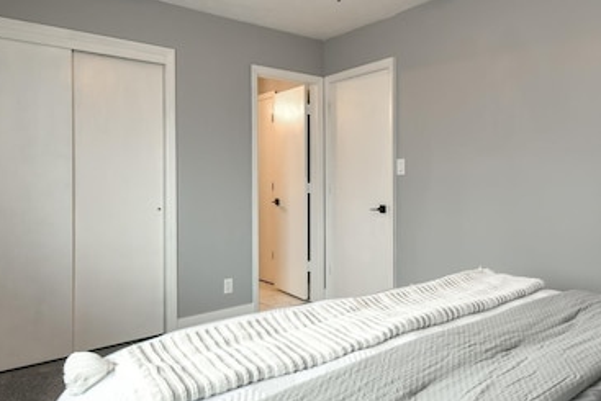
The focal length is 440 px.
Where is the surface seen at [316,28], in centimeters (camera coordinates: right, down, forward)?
(16, -148, 367)

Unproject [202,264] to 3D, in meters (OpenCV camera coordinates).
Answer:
(-0.73, 0.48, 3.51)

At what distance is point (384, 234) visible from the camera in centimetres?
349

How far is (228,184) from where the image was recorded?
11.8ft

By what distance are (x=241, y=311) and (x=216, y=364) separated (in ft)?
8.41

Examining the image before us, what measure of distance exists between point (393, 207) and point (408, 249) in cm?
35

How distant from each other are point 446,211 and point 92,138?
96.8 inches

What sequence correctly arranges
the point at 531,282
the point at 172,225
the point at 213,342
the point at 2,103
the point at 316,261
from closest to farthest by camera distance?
the point at 213,342
the point at 531,282
the point at 2,103
the point at 172,225
the point at 316,261

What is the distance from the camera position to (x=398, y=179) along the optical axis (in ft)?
10.9

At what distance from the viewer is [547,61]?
2.35 metres

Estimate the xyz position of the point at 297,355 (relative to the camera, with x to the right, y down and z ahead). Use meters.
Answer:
(0.00, 0.42, 1.22)

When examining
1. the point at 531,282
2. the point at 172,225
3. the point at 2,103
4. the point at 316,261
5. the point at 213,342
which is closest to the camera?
the point at 213,342

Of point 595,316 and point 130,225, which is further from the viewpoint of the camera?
point 130,225

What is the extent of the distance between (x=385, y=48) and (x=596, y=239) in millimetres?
2079

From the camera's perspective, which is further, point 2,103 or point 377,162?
point 377,162

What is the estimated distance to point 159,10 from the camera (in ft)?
10.6

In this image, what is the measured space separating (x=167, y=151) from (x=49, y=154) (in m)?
0.71

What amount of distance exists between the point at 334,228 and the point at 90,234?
1.90 metres

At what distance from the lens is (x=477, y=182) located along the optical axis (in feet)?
9.07

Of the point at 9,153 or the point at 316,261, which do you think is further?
the point at 316,261

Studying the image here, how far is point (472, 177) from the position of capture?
279cm

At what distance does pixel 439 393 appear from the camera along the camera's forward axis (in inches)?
38.6

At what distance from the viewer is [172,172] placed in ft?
11.0
